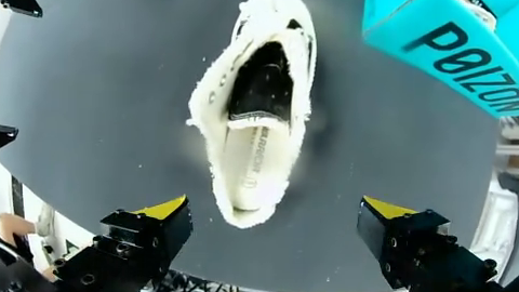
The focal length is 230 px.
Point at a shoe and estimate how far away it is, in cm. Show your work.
Location: (250, 107)
Edge pixels: (195, 89), (305, 120)
Size in the image = sqrt((305 - 195)**2 + (120 - 89)**2) = 114 px
Real size ~ 8.6 cm
Distance = focal length * real size / size in the image = 230 * 8.6 / 114 = 17.4 cm
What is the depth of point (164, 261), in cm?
7.1
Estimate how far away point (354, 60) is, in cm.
28.9
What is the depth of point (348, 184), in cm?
27.8
